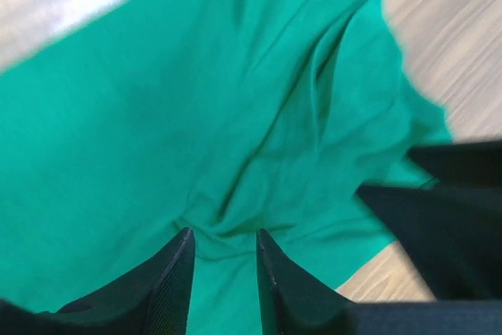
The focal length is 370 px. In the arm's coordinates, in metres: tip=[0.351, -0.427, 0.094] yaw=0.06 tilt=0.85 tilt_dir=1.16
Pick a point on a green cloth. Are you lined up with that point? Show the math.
Green cloth: pixel (229, 105)
Going straight down, the gripper lands at: (173, 207)
Offset right in the image ≈ 0.033 m
Offset up in the image ≈ 0.056 m
Image right, in the arm's axes = (cos(yaw), sin(yaw)) = (cos(0.06), sin(0.06)) = (0.998, 0.060)
Image up, in the arm's axes = (-sin(yaw), cos(yaw)) = (-0.060, 0.998)
Move = offset right * image right + offset up * image up = 0.033 * (0.998, 0.060) + 0.056 * (-0.060, 0.998) = (0.030, 0.058) m
Goal = tip + move = (0.351, -0.427) + (0.030, 0.058) = (0.381, -0.369) m
Distance to move = sqrt(0.030^2 + 0.058^2) = 0.065 m
Lined up (within 0.02 m)? 0.065 >= 0.02, so no
